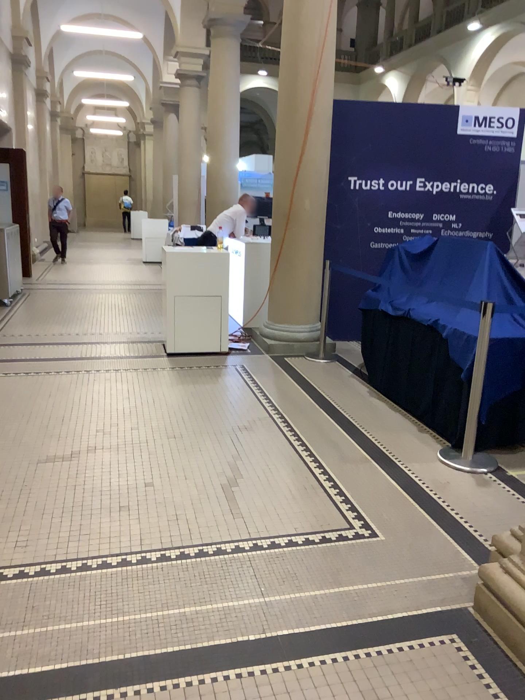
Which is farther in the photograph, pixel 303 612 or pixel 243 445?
pixel 243 445

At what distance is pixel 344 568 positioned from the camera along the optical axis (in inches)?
93.5

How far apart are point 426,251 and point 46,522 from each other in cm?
326

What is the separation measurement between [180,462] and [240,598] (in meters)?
1.19

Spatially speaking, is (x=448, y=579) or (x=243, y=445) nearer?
(x=448, y=579)

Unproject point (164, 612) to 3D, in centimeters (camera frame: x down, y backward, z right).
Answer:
(97, -208, -35)

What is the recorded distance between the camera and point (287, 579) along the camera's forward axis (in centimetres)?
229

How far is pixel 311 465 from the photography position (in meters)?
3.28

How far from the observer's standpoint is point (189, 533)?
2.58 m

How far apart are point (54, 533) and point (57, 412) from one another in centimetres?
149

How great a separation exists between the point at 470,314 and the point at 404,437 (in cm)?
87

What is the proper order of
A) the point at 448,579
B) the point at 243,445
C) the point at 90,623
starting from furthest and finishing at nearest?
the point at 243,445
the point at 448,579
the point at 90,623

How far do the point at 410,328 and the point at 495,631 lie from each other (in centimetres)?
249

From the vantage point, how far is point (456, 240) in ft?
13.9

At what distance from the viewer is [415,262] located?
14.9 ft

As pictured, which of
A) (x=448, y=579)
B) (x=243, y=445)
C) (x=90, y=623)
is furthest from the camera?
(x=243, y=445)

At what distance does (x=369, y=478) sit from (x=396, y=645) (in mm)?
1215

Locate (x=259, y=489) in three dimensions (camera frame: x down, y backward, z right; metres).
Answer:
(0.76, -3.00, -0.01)

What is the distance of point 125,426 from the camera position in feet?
12.2

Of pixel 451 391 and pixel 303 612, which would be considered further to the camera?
pixel 451 391

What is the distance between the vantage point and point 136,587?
7.24 ft

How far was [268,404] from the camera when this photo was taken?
4207 mm

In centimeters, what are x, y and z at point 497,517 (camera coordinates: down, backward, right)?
(84, -279, 113)
